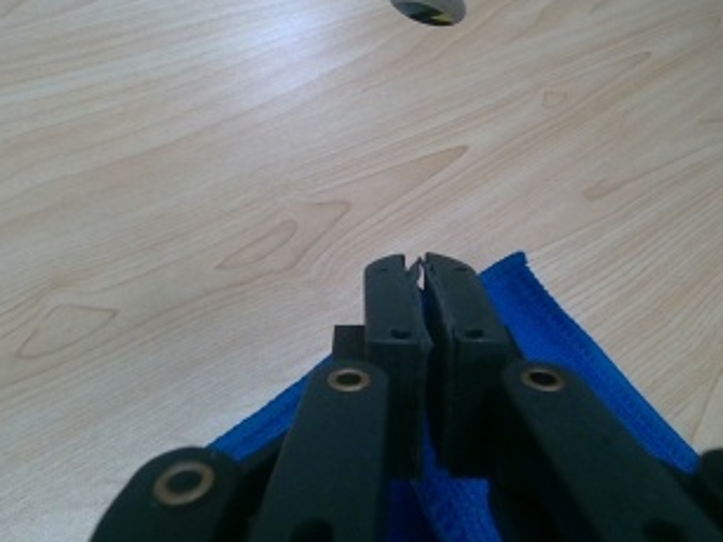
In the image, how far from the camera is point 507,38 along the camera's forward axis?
11.94 inches

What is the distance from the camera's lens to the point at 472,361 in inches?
3.14

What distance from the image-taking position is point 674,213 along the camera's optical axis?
0.26m

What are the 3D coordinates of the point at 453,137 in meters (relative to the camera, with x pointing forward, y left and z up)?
(0.251, -0.045, 0.066)

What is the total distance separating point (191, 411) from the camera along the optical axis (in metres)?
0.16

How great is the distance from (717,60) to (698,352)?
0.24 meters

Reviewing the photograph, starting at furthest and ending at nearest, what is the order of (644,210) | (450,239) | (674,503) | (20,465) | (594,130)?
(594,130)
(644,210)
(450,239)
(20,465)
(674,503)

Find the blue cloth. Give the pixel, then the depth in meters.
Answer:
(556, 340), 0.200 meters

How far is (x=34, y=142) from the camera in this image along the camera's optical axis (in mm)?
203

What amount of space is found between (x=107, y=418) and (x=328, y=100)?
6.65 inches

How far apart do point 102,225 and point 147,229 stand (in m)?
0.02

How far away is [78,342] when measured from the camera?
0.17 metres

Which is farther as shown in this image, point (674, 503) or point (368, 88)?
point (368, 88)

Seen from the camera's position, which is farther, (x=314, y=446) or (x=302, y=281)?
(x=302, y=281)

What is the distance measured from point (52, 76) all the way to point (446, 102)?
183 millimetres

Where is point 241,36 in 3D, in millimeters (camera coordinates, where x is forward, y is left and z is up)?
(259, 61, 119)

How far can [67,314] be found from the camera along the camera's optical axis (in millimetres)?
171

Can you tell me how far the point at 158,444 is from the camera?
0.16m
